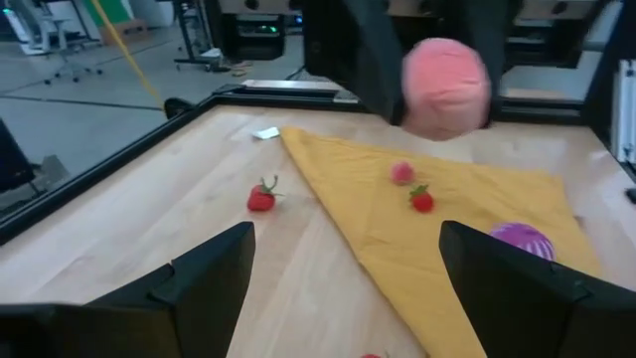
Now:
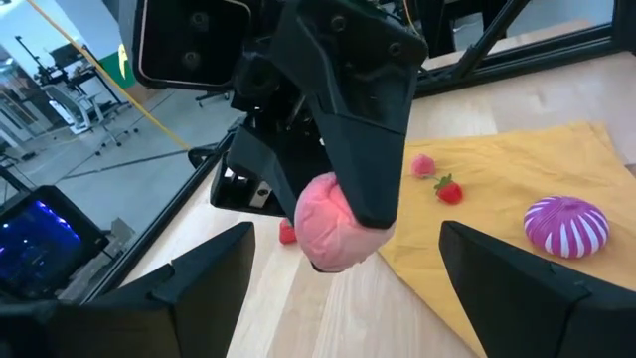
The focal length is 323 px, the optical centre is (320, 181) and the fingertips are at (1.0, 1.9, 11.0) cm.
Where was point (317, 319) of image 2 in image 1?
[272, 287]
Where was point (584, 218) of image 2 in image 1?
[539, 244]
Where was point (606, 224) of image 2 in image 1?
[554, 254]
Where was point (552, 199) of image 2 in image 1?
[515, 224]
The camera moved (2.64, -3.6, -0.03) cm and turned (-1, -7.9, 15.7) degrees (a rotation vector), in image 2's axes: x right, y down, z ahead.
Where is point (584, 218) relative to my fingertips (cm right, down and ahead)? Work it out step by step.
Same point in image 1: (539, 244)
Lens distortion: small
Without the rotation = (539, 244) rotated by (1, 7.9, -15.7) degrees = (620, 170)
Disparity in y = 170 − 218 = -48 px
Pixels from centre = 170 − 181 = -11 px
Depth = (focal length × move down − pixels from centre × move ahead) / disparity = (323 × (-3.6) − (-11) × (-0.03)) / (-48) = (-1162.8 − 0.33) / (-48) = -1163.13 / (-48) = 24.2 cm
Right of the camera ≈ 20.1 cm
Down from the camera ≈ 2.8 cm
From the fingertips = (right, down, depth) − fingertips = (20.1, 2.8, 24.2) − (1.0, 1.9, 11.0) = (19.1, 0.9, 13.2) cm
Would the fingertips close on that exact spot? no
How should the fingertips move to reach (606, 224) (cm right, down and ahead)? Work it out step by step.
Same point in image 1: (554, 254)
Lens distortion: small
Without the rotation = (554, 254) rotated by (1, 7.9, -15.7) degrees = (641, 176)
Disparity in y = 176 − 224 = -48 px
Pixels from centre = 176 − 181 = -5 px
Depth = (focal length × move down − pixels from centre × move ahead) / disparity = (323 × (-3.6) − (-5) × (-0.03)) / (-48) = (-1162.8 − 0.15) / (-48) = -1162.95 / (-48) = 24.2 cm
Right of the camera ≈ 21.8 cm
Down from the camera ≈ 3.3 cm
From the fingertips = (right, down, depth) − fingertips = (21.8, 3.3, 24.2) − (1.0, 1.9, 11.0) = (20.8, 1.4, 13.2) cm
Would the fingertips close on that exact spot? no
